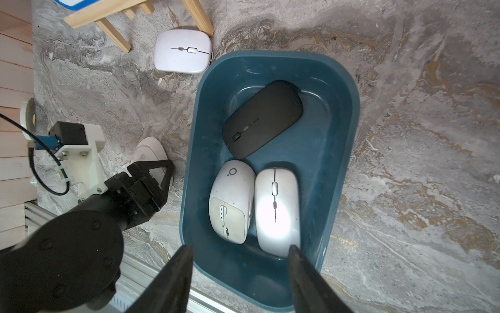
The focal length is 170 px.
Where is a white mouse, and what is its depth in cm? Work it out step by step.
Position in the image: (231, 193)
Edge pixels: (209, 199), (252, 203)
Apparent size = sqrt((252 - 209)^2 + (203 - 199)^2) = 43 px
Actual size: about 6.0 cm
Depth = focal length * actual size / apparent size = 170 * 6.0 / 43 = 23.7 cm
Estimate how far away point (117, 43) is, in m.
0.32
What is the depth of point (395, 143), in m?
0.19
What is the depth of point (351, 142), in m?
0.15
